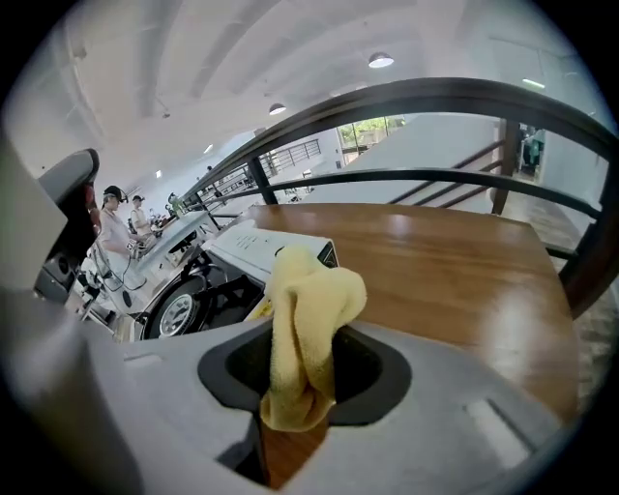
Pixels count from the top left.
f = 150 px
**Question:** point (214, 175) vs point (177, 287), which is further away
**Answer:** Comparing point (177, 287) and point (214, 175), the more distant object is point (214, 175).

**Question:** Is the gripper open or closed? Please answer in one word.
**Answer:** Closed

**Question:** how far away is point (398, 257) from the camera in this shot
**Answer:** In this image, the depth of point (398, 257) is roughly 21 centimeters.

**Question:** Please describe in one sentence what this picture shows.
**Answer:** A gripper with a yellow cloth between its jaws is positioned over a brown wooden surface beside a dark railing, with white equipment and people in the background at the left.

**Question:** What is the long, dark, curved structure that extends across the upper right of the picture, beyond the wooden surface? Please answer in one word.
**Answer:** Railing

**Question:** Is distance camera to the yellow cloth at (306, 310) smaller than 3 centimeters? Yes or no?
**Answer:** no

